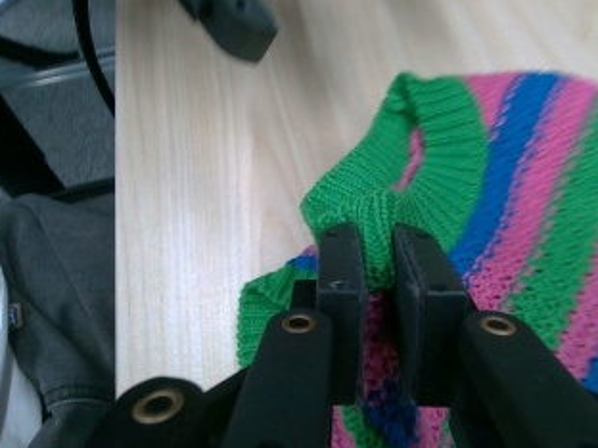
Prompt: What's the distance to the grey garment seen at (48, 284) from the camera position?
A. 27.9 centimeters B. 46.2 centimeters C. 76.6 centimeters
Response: A

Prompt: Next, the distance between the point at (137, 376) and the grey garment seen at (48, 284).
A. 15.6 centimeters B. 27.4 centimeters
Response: A

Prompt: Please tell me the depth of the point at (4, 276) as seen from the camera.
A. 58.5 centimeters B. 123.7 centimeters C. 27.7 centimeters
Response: C

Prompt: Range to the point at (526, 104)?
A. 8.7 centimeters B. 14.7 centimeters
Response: B

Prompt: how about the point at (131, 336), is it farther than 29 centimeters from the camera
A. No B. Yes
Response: A

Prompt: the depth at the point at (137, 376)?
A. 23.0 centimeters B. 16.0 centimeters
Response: B

